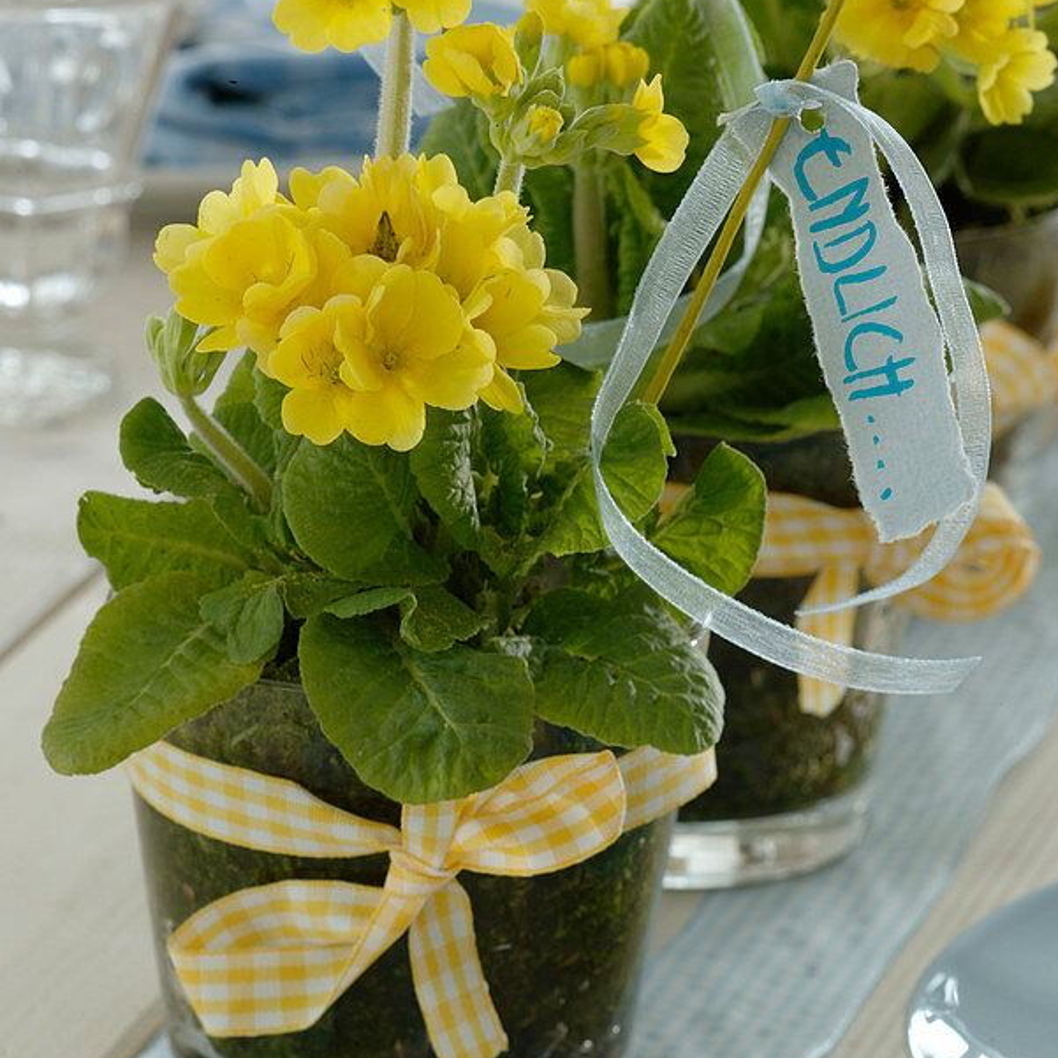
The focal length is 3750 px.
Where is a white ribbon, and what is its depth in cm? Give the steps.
Pixel: (650, 330)
Endpoints: (777, 85), (817, 678)
Size in pixels = sqrt((817 - 777)^2 + (678 - 85)^2) = 594 px
True size: about 9.9 cm
Distance from the camera = focal length * true size / size in pixels = 3750 * 9.9 / 594 = 62.5 cm
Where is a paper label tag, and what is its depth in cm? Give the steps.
Pixel: (872, 324)
Endpoints: (821, 73), (926, 527)
Size in pixels = sqrt((926 - 821)^2 + (527 - 73)^2) = 466 px
True size: about 7.8 cm
Distance from the camera = focal length * true size / size in pixels = 3750 * 7.8 / 466 = 62.8 cm
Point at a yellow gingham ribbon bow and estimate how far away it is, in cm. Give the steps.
Pixel: (418, 900)
Endpoints: (173, 935), (708, 784)
Size in pixels = sqrt((708 - 173)^2 + (935 - 784)^2) = 556 px
True size: about 9.4 cm
Distance from the camera = focal length * true size / size in pixels = 3750 * 9.4 / 556 = 63.4 cm
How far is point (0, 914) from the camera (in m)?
0.757
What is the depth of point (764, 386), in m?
0.739
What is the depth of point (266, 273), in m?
0.582
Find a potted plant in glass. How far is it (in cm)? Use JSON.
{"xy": [404, 557], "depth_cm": 62.5}
